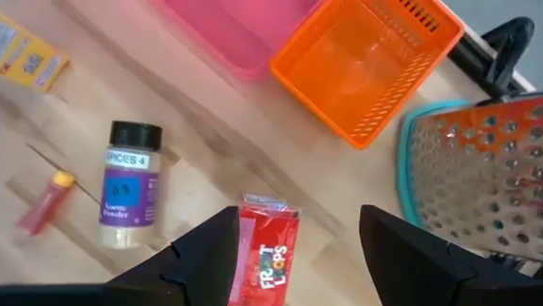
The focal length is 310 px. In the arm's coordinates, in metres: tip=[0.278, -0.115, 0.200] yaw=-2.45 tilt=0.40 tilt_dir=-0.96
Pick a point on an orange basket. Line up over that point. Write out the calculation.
Orange basket: pixel (369, 62)
Spot straight below the gripper: (279, 195)
Error right in the image ~ 0.095 m
Error up in the image ~ 0.142 m
Image right, in the arm's axes = (cos(yaw), sin(yaw)) = (cos(-2.45), sin(-2.45)) = (-0.770, -0.638)
Image up, in the arm's axes = (-sin(yaw), cos(yaw)) = (0.638, -0.770)
Move = error right * image right + error up * image up = 0.095 * (-0.770, -0.638) + 0.142 * (0.638, -0.770) = (0.017, -0.170) m
Target = tip + move = (0.278, -0.115) + (0.017, -0.170) = (0.295, -0.285) m
Length of the move = sqrt(0.017**2 + (-0.170)**2) = 0.171 m
Lined up before moving (within 0.02 m)? 0.171 >= 0.02, so no
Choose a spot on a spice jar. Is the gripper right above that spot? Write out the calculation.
Spice jar: pixel (126, 185)
Spot straight below the gripper: (279, 195)
Error right in the image ~ -0.134 m
Error up in the image ~ 0.011 m
Image right, in the arm's axes = (cos(yaw), sin(yaw)) = (cos(-2.45), sin(-2.45)) = (-0.770, -0.638)
Image up, in the arm's axes = (-sin(yaw), cos(yaw)) = (0.638, -0.770)
Move = error right * image right + error up * image up = -0.134 * (-0.770, -0.638) + 0.011 * (0.638, -0.770) = (0.110, 0.077) m
Target = tip + move = (0.278, -0.115) + (0.110, 0.077) = (0.388, -0.038) m
Length of the move = sqrt(0.110**2 + 0.077**2) = 0.134 m
Lined up (within 0.02 m)? 0.134 >= 0.02, so no
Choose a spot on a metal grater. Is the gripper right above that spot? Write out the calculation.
Metal grater: pixel (507, 162)
Spot straight below the gripper: (279, 195)
Error right in the image ~ 0.151 m
Error up in the image ~ 0.027 m
Image right, in the arm's axes = (cos(yaw), sin(yaw)) = (cos(-2.45), sin(-2.45)) = (-0.770, -0.638)
Image up, in the arm's axes = (-sin(yaw), cos(yaw)) = (0.638, -0.770)
Move = error right * image right + error up * image up = 0.151 * (-0.770, -0.638) + 0.027 * (0.638, -0.770) = (-0.099, -0.117) m
Target = tip + move = (0.278, -0.115) + (-0.099, -0.117) = (0.179, -0.232) m
Length of the move = sqrt((-0.099)**2 + (-0.117)**2) = 0.153 m
Lined up (within 0.02 m)? 0.153 >= 0.02, so no
